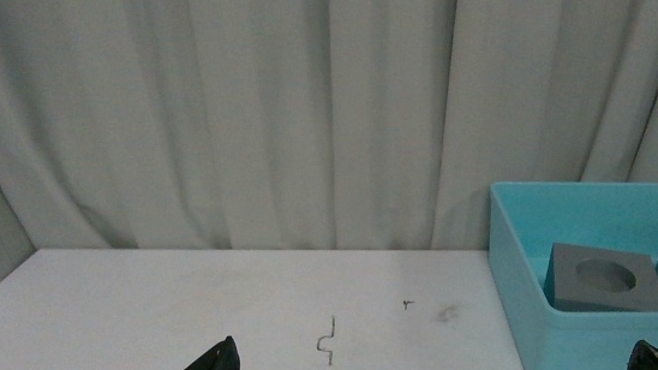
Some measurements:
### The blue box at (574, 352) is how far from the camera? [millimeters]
376 mm.

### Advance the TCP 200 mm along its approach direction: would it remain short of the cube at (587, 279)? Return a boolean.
True

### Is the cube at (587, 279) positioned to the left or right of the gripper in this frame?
Right.

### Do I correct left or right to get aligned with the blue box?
Right.

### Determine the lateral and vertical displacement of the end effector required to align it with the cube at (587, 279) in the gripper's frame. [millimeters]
182 mm to the right, then 176 mm down.

